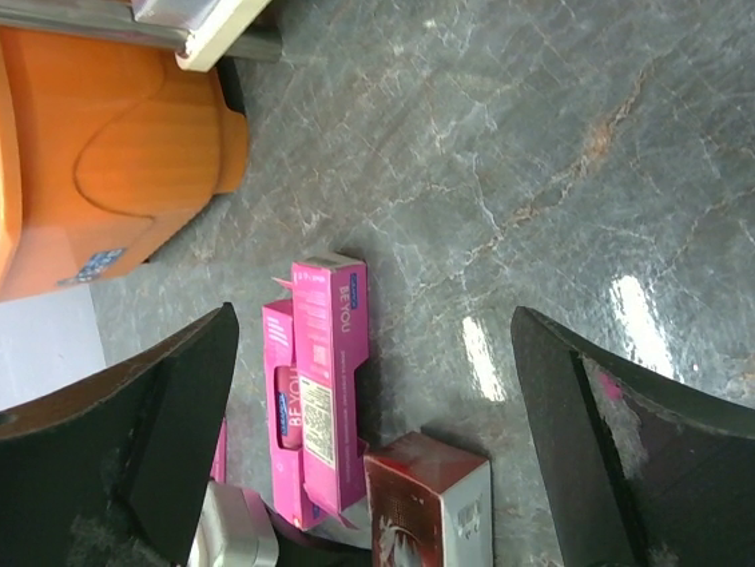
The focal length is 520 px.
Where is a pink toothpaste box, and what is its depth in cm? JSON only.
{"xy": [328, 282], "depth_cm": 30.6}
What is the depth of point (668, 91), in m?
0.192
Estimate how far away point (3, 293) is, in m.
0.467
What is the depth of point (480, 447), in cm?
27.8
